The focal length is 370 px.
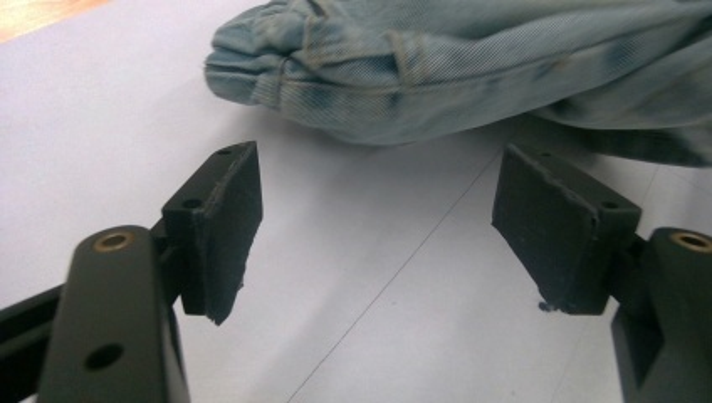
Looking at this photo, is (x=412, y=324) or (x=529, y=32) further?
(x=412, y=324)

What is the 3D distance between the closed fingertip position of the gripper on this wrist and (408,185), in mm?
121

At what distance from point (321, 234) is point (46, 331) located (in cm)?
14.2

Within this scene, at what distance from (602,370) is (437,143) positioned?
0.16 metres

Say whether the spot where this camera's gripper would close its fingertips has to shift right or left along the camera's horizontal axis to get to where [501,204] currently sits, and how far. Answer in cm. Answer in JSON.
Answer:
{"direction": "right", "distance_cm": 4.1}

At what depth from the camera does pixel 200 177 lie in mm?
88

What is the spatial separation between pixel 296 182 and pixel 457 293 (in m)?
0.11

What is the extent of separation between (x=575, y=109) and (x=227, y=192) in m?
0.18

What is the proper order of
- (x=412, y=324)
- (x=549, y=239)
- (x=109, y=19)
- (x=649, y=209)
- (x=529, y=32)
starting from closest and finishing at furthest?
1. (x=549, y=239)
2. (x=529, y=32)
3. (x=412, y=324)
4. (x=649, y=209)
5. (x=109, y=19)

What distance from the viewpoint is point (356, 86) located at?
172mm

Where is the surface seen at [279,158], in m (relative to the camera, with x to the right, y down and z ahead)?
(-0.047, -0.026, 0.224)

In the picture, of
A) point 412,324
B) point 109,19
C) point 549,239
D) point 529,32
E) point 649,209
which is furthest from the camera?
point 109,19

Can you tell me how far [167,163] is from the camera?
0.699 ft

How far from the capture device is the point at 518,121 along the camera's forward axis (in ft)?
0.87

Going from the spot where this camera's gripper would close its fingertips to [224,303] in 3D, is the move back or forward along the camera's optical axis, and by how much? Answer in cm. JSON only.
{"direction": "back", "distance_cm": 2.1}

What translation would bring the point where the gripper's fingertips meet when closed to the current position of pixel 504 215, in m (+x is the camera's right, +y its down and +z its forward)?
(0.041, 0.009, 0.005)

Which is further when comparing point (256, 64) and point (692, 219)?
point (692, 219)

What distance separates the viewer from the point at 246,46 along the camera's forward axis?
18.8 centimetres

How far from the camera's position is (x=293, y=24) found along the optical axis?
0.18m

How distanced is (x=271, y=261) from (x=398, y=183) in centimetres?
8.9

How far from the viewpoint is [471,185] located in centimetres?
23.1

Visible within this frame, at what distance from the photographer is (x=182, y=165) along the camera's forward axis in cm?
21.4

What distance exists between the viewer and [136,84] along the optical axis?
242mm

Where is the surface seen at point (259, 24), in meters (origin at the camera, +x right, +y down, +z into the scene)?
(-0.049, -0.090, 0.184)

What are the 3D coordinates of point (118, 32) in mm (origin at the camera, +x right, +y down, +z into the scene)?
(-175, -124, 266)

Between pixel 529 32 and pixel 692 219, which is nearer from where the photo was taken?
pixel 529 32

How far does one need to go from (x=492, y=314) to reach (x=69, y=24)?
34.5 cm
